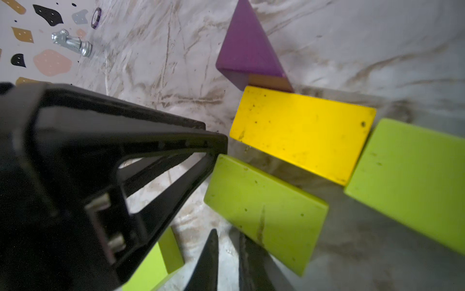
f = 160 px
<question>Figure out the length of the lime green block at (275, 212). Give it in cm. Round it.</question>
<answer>Approximately 6 cm.</answer>
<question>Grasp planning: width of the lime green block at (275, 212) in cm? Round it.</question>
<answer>Approximately 3 cm.</answer>
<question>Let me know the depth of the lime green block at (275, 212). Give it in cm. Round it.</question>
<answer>Approximately 7 cm.</answer>
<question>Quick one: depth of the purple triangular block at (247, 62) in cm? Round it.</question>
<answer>Approximately 8 cm.</answer>
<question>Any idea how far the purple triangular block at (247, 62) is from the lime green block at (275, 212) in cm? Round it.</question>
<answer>Approximately 7 cm.</answer>
